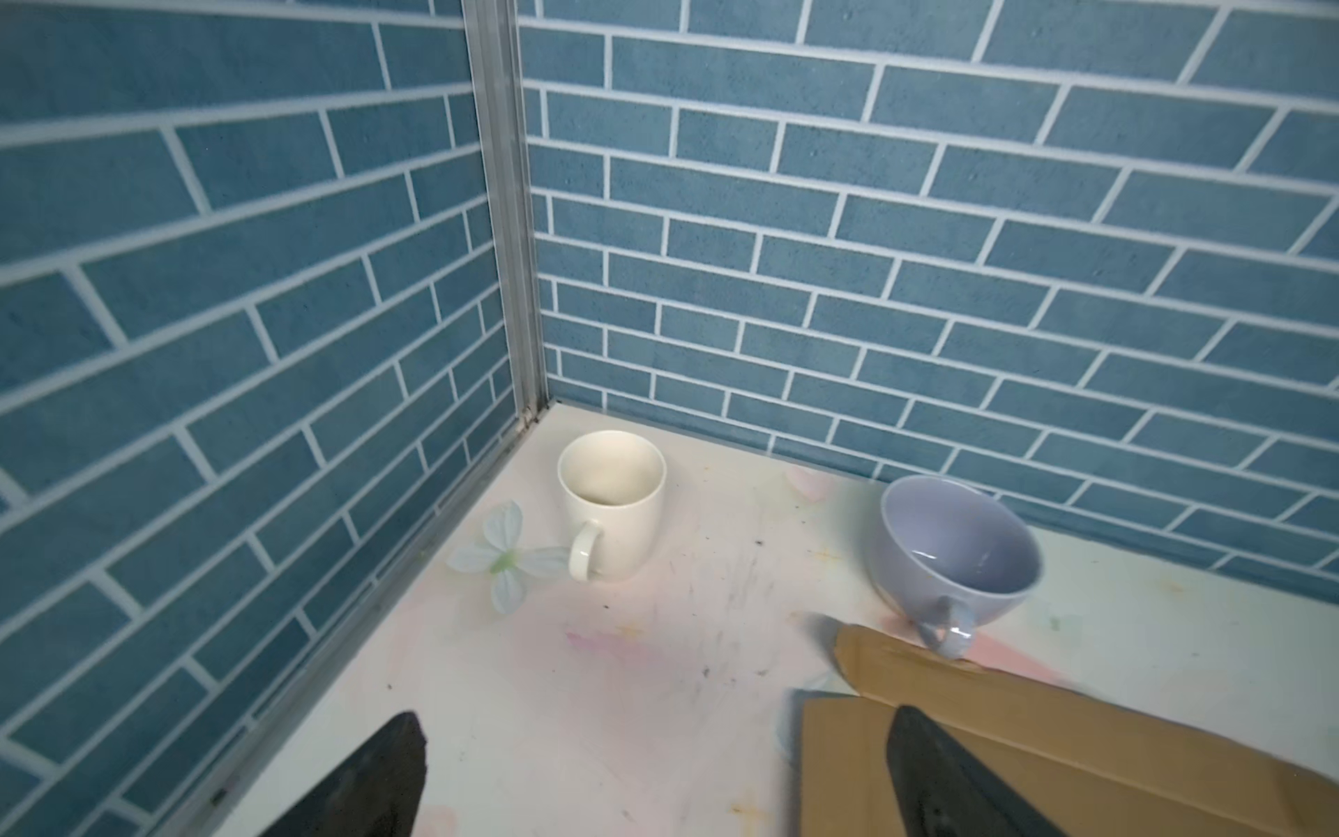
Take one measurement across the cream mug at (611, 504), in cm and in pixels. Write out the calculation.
Physical size ≈ 7.0 cm
Edge pixels: (566, 510), (662, 499)
Size in pixels = sqrt((662 - 566)^2 + (510 - 499)^2) = 97 px
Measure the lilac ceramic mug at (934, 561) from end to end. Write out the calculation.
Physical size ≈ 12.9 cm
Edge pixels: (889, 603), (999, 503)
Size in pixels = sqrt((999 - 889)^2 + (603 - 503)^2) = 149 px
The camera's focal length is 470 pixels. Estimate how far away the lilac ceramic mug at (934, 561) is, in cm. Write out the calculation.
Depth = focal length * physical size / size in pixels = 470 * 12.9 / 149 = 40.7 cm
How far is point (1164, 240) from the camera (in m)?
0.361
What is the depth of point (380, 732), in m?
0.089
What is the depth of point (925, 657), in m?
0.372
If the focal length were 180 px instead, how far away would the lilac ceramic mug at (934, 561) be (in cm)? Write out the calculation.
Depth = focal length * physical size / size in pixels = 180 * 12.9 / 149 = 15.6 cm
